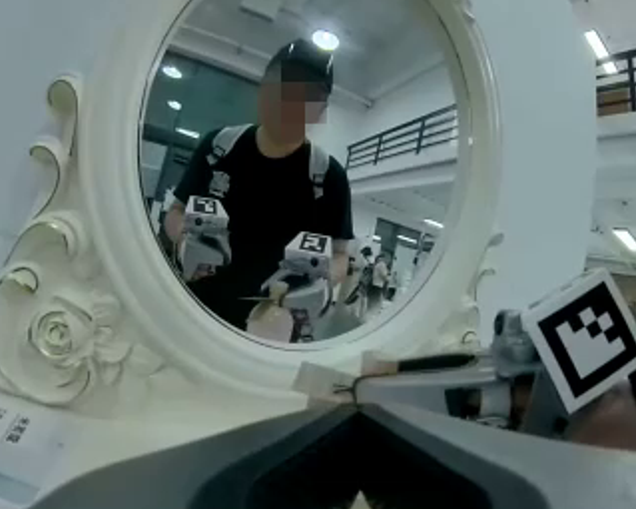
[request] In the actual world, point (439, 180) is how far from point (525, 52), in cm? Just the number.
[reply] 38.5
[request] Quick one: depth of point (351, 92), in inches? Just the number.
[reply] 14.7
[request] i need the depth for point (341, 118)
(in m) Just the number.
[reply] 0.372
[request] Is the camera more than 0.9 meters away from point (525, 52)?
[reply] no
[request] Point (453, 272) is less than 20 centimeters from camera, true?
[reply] no
